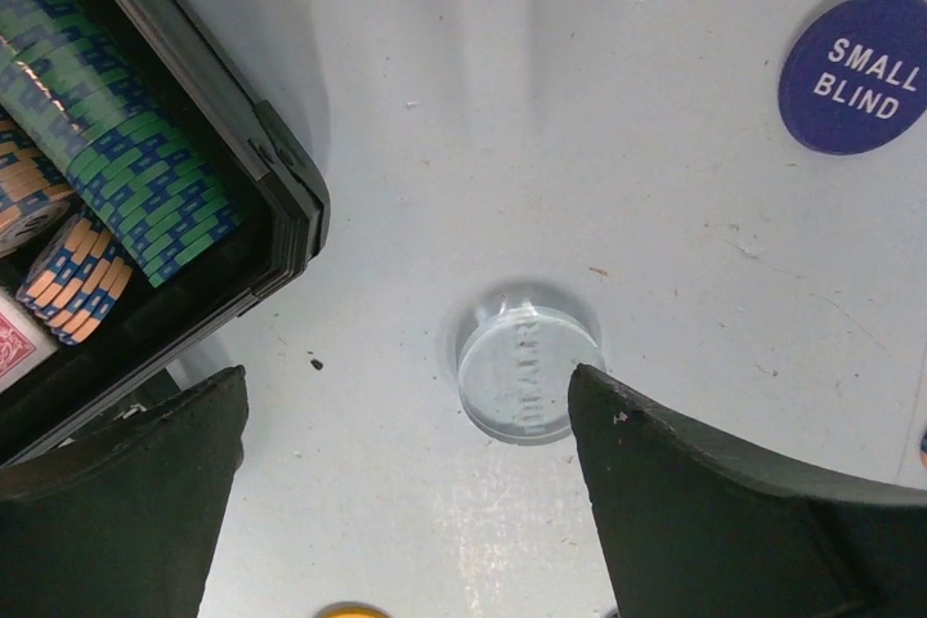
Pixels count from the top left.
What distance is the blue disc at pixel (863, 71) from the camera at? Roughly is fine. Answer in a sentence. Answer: The camera sees the blue disc at pixel (863, 71) at a depth of 18 cm.
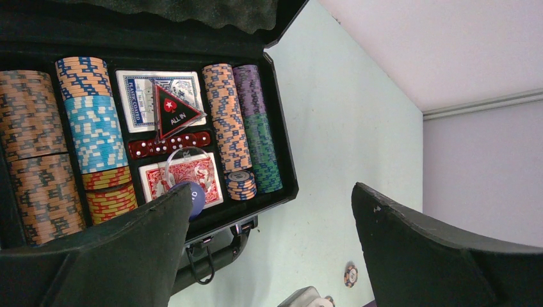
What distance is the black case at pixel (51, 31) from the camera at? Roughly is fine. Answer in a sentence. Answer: The camera sees the black case at pixel (51, 31) at a depth of 22 cm.
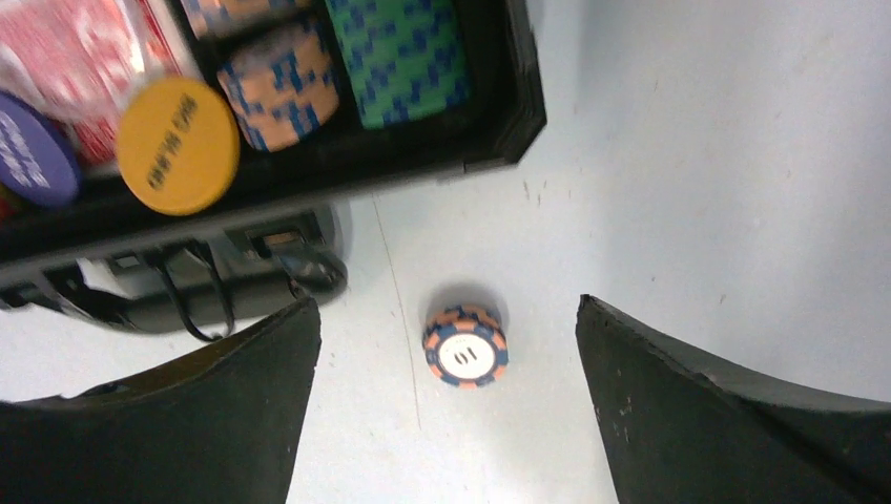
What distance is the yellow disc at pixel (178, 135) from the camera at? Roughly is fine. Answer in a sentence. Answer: The camera sees the yellow disc at pixel (178, 135) at a depth of 16 cm.
